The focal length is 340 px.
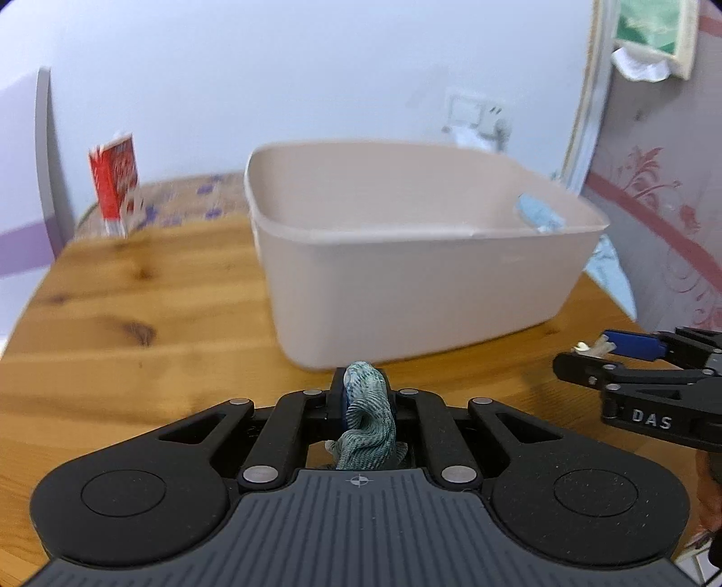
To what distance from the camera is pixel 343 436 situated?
104 millimetres

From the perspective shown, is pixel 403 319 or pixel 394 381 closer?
pixel 403 319

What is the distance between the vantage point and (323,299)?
0.184m

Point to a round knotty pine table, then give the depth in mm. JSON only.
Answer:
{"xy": [126, 316], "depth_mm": 264}

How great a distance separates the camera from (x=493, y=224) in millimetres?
394

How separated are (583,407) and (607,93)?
0.799 metres

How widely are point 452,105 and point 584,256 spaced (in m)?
0.497

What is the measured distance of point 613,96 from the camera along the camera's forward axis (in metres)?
0.532

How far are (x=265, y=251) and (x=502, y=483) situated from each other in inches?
6.45

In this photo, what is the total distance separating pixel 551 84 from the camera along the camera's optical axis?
581mm

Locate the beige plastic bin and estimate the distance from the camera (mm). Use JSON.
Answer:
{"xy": [419, 289], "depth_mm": 200}

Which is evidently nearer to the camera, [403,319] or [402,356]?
[403,319]

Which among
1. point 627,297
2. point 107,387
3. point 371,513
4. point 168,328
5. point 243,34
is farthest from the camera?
point 627,297

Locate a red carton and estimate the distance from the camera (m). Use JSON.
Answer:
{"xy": [115, 190], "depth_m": 0.329}

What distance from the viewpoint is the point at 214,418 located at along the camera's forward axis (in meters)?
0.085

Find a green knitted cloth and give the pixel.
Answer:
(368, 425)

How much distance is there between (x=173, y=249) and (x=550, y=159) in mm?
854

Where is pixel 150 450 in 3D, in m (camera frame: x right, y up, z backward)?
(-0.048, -0.036, -0.061)

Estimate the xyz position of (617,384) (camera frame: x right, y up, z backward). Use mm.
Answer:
(136, -47, -135)

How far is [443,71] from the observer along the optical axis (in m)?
0.535

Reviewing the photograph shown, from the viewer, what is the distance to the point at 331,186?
34.5 centimetres
